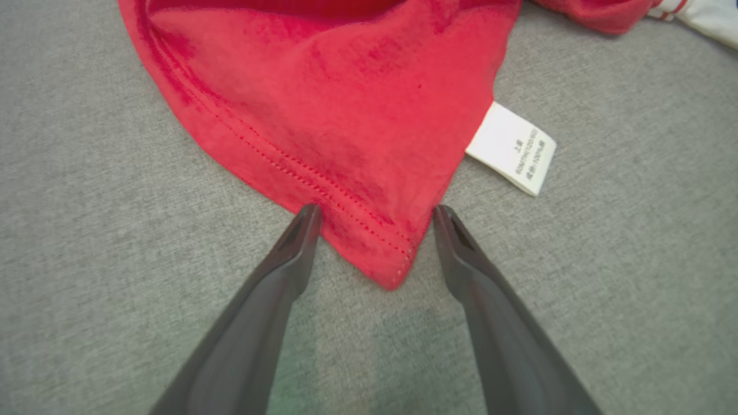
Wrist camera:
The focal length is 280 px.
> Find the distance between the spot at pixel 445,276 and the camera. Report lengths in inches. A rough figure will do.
Approximately 3 in.
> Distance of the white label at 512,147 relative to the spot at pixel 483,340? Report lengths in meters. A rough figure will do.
~0.07 m
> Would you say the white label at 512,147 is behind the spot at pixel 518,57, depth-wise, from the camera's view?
no
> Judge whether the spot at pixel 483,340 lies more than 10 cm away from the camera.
no
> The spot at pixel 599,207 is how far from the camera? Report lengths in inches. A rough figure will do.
4 in, roughly.
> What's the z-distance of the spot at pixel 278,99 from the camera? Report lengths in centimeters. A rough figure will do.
Looks like 10 cm.
